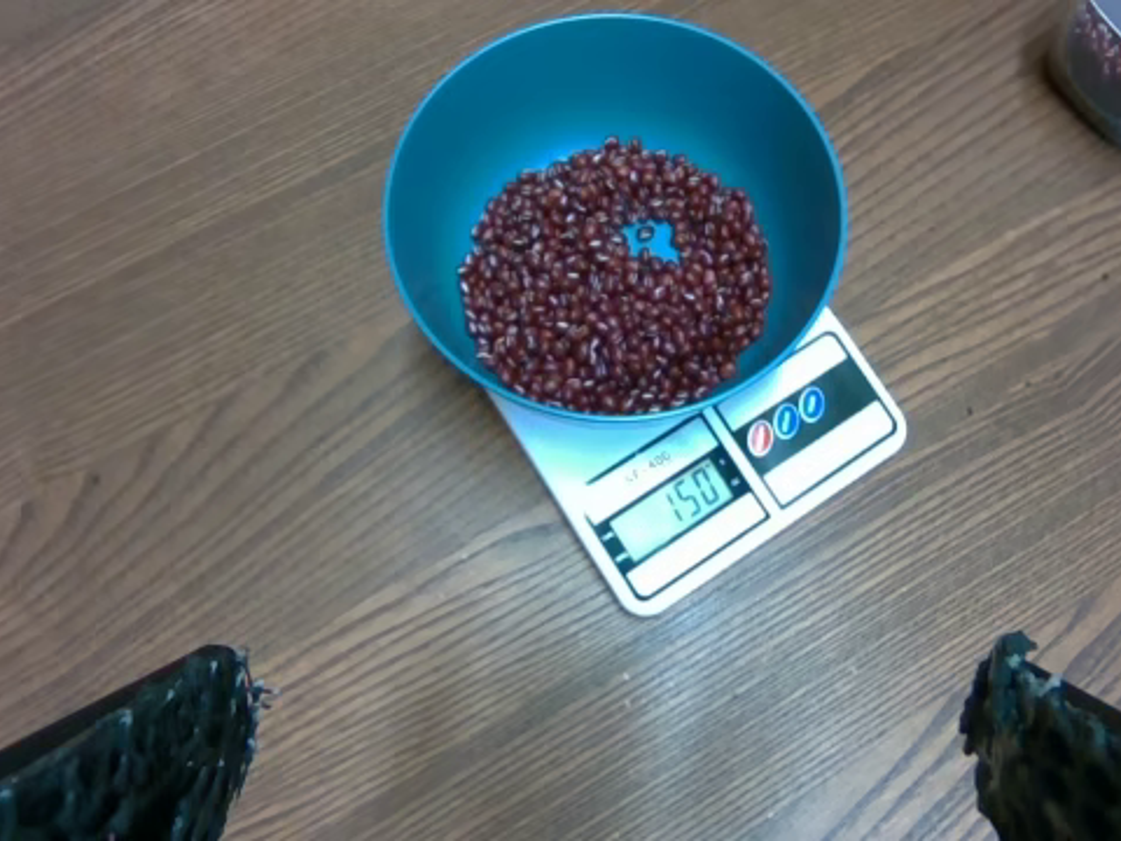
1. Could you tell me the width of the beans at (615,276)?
around 133 millimetres
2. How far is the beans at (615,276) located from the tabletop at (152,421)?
around 229 millimetres
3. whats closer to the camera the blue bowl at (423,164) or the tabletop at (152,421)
the blue bowl
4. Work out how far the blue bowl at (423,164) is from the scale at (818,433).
around 200 millimetres
